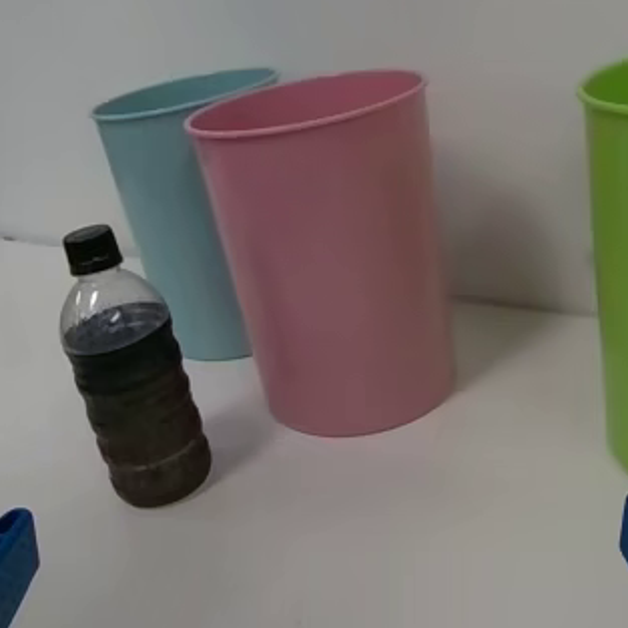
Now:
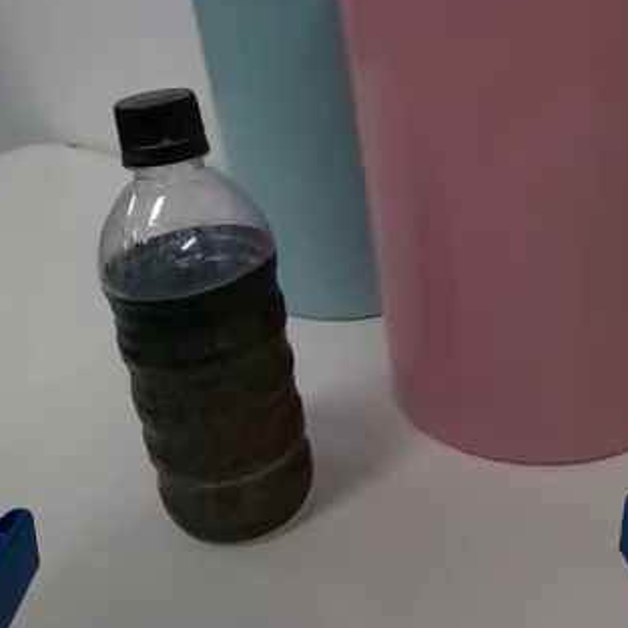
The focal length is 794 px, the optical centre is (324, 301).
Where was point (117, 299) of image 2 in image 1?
[74, 355]
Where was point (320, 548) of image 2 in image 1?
[218, 501]
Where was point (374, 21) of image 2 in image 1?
[215, 172]
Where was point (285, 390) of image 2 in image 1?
[185, 402]
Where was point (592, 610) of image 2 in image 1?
[379, 510]
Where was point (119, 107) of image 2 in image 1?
[66, 241]
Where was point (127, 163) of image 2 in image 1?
[73, 273]
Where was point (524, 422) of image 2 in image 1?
[343, 408]
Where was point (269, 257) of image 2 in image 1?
[166, 320]
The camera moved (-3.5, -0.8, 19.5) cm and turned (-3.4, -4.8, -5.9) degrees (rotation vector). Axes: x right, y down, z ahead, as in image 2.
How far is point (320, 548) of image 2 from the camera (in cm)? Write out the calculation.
Match in image 1: (218, 501)
Lens distortion: small
Without the rotation = (218, 501) rotated by (3.4, 4.8, 5.9) degrees = (269, 442)
Shift in y = 442 - 548 = -106 px
Pixels from centre = 442 - 301 = 141 px
Depth = (focal length * move down - pixels from centre * move ahead) / shift = (794 * (-0.8) - 141 * 19.5) / (-106) = (-635.2 - 2749.5) / (-106) = -3384.7 / (-106) = 31.9 cm
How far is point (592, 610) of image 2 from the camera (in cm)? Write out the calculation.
Match in image 1: (379, 510)
Lens distortion: small
Without the rotation = (379, 510) rotated by (3.4, 4.8, 5.9) degrees = (426, 470)
Shift in x = 426 - 592 = -166 px
Pixels from centre = 426 - 324 = 102 px
Depth = (focal length * move right - pixels from centre * move ahead) / shift = (794 * (-3.5) - 102 * 19.5) / (-166) = (-2779 - 1989) / (-166) = -4768 / (-166) = 28.7 cm
